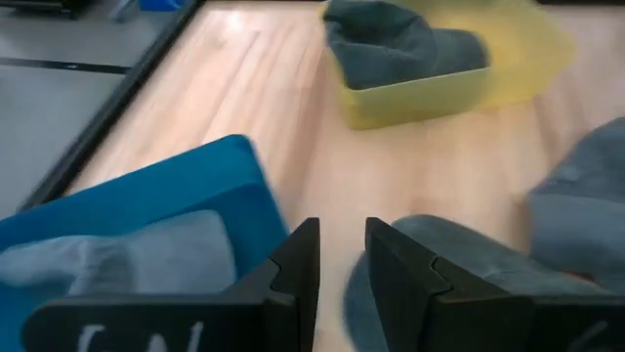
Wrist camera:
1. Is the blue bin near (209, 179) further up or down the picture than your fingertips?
up
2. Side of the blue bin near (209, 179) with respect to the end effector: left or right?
left
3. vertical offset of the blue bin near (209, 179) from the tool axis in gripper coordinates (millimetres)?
down by 55
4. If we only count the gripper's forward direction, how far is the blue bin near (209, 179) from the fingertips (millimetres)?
208
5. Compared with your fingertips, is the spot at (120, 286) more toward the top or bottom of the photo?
bottom
